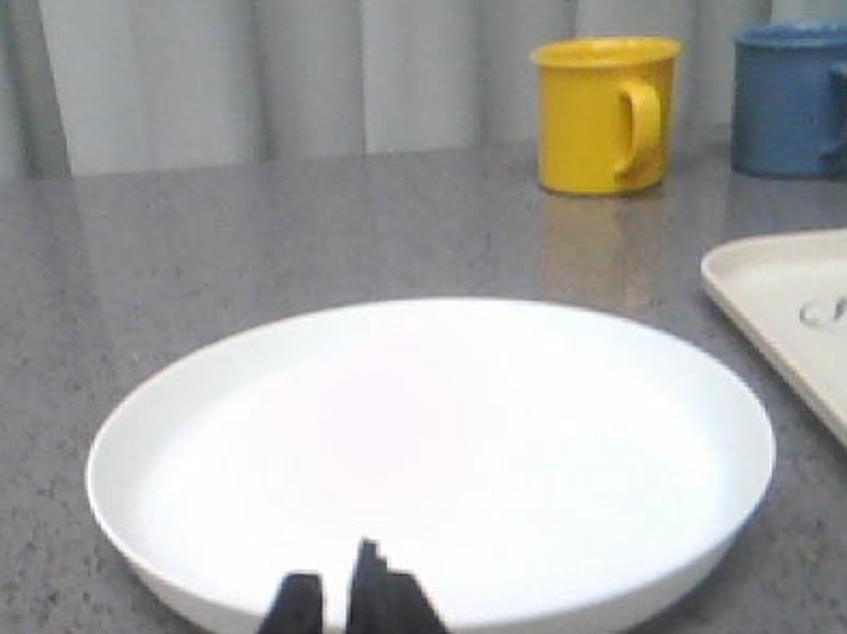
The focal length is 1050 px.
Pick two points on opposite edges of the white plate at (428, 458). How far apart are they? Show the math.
Real size ≈ 17.2 cm
Opposite edges: (94, 442), (757, 511)
Size in the image = √((757 − 94)² + (511 − 442)²) = 667 px
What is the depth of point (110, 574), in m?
0.275
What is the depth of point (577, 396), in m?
0.334
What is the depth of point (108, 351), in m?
0.422
